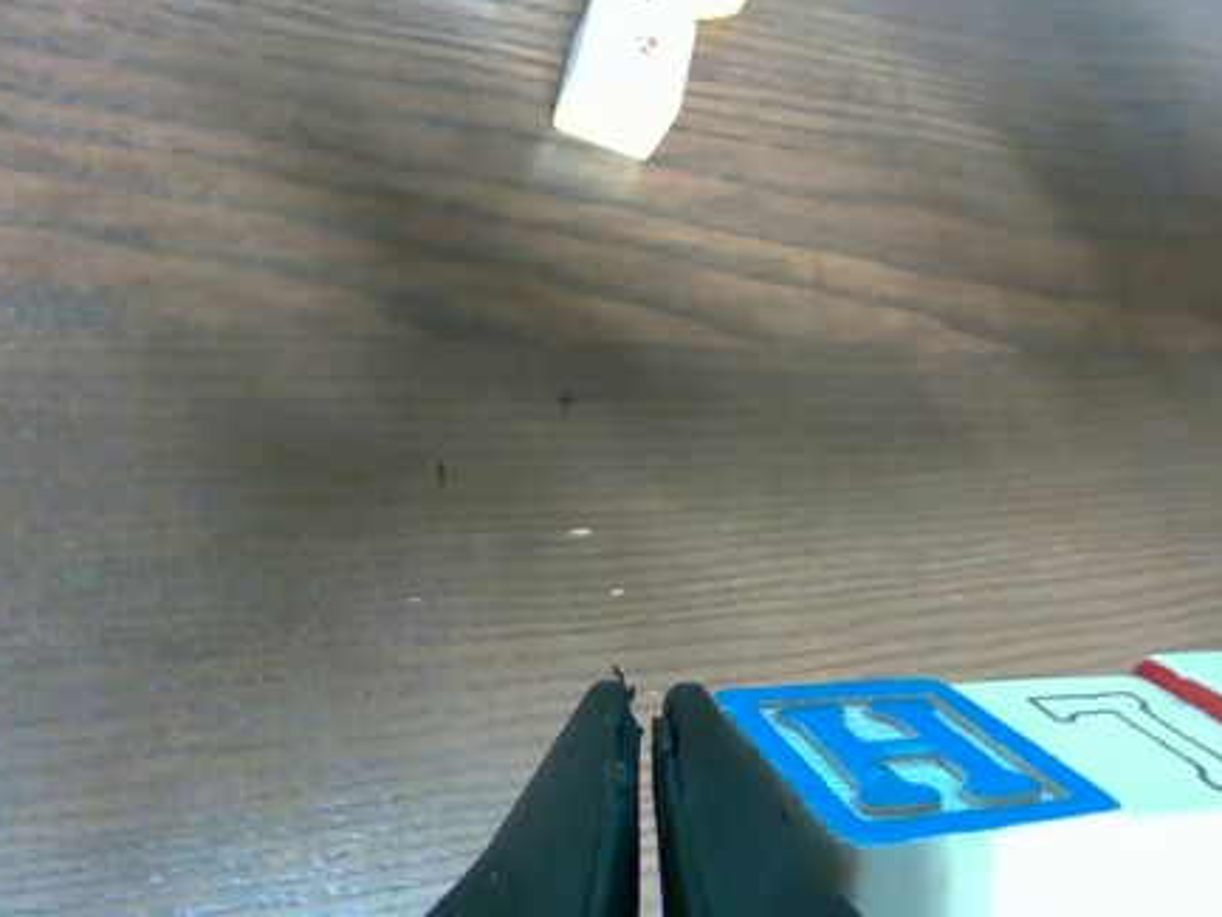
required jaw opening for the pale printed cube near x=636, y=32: 31 mm.
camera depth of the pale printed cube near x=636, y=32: 246 mm.
